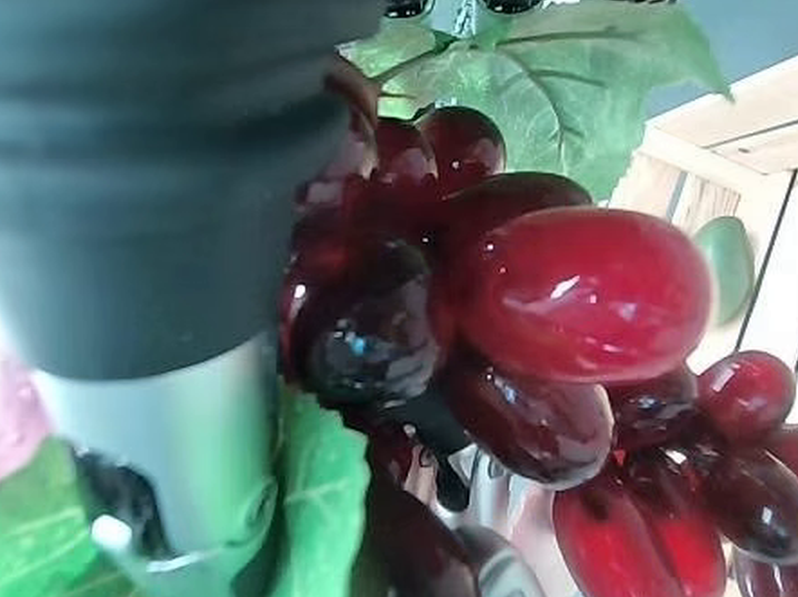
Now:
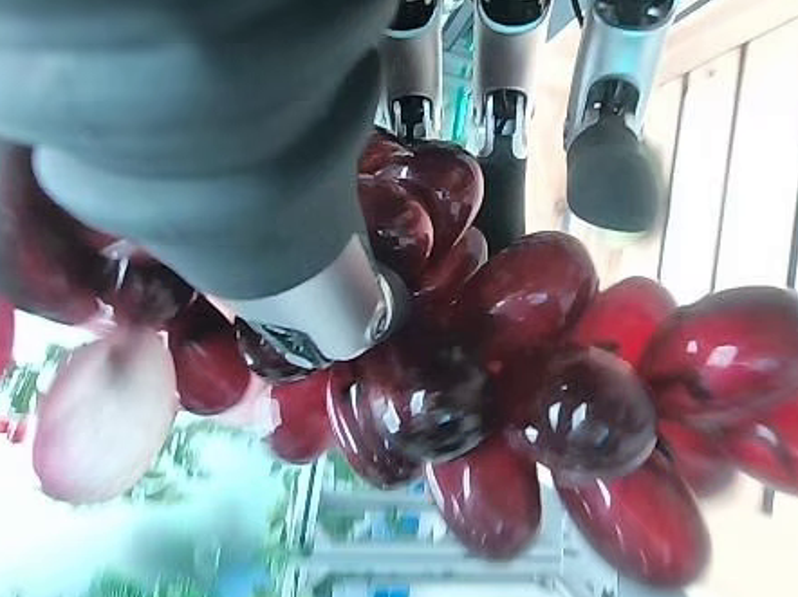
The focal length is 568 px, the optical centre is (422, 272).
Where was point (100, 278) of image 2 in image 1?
hidden
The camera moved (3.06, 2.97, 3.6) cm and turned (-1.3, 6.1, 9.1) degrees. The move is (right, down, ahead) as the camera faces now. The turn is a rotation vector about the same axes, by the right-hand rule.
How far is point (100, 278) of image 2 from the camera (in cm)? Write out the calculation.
Match in image 1: hidden, so can't triangulate
Estimated depth: about 11.3 cm
